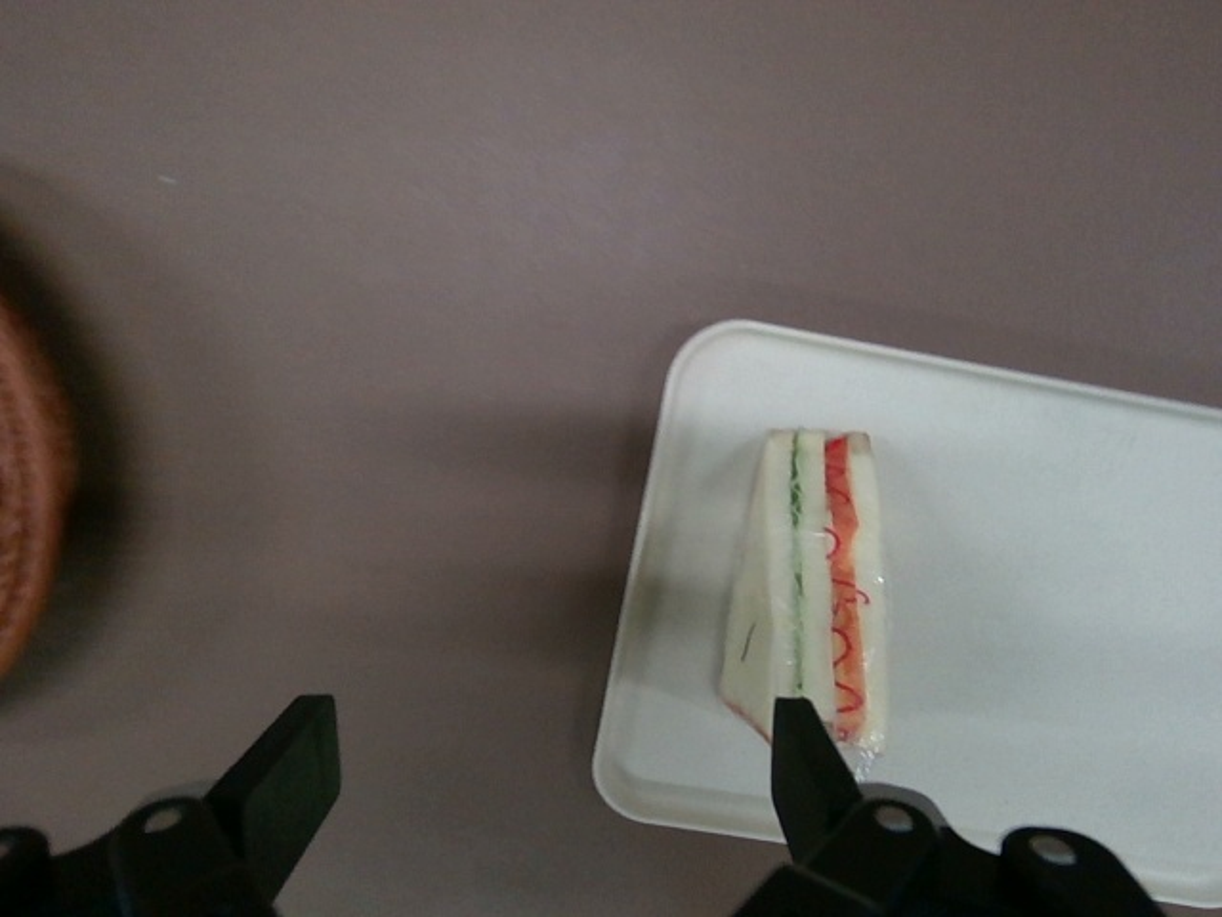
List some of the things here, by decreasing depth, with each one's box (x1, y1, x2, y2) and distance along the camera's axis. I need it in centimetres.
1. white tray: [594, 321, 1222, 906], 37.0 cm
2. brown wicker basket: [0, 298, 74, 676], 30.1 cm
3. wrapped sandwich: [720, 430, 888, 758], 30.0 cm

